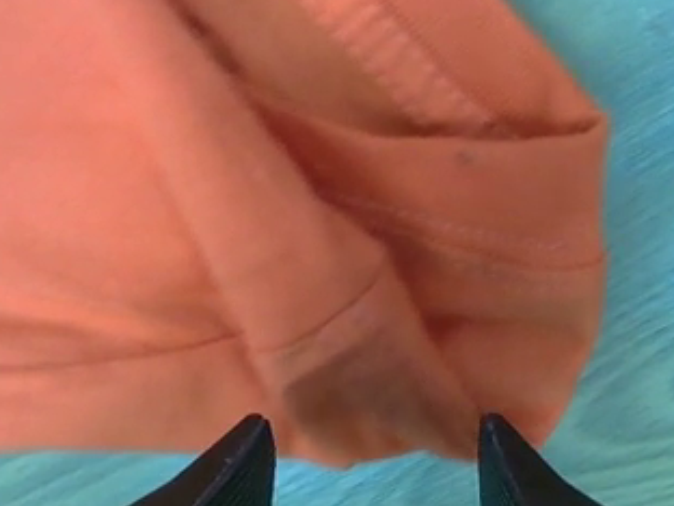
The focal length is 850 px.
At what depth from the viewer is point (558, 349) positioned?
0.162 meters

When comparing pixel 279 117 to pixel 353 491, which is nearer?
pixel 279 117

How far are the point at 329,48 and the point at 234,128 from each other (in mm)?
23

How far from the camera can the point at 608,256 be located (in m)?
0.159

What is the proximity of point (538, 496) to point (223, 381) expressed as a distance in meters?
0.092

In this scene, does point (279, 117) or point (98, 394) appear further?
point (98, 394)

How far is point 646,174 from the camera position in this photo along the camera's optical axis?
0.154 m

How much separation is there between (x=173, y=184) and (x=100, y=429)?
6.0 cm

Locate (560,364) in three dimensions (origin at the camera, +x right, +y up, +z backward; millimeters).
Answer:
(44, -22, -163)

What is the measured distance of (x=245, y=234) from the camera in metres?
0.161

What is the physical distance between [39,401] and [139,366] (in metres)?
0.026

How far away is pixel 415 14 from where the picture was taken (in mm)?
152

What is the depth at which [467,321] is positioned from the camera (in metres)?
0.164

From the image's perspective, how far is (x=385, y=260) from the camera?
16.0 cm

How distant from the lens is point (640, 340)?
0.162 metres

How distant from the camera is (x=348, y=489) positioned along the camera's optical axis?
18.6 centimetres

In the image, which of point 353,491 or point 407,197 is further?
point 353,491

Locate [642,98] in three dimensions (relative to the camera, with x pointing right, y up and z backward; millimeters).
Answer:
(55, 28, -150)

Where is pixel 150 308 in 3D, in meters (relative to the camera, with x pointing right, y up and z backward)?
(-0.038, -0.012, -0.178)

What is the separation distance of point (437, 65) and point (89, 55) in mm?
66

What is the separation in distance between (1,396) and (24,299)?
2.4 centimetres
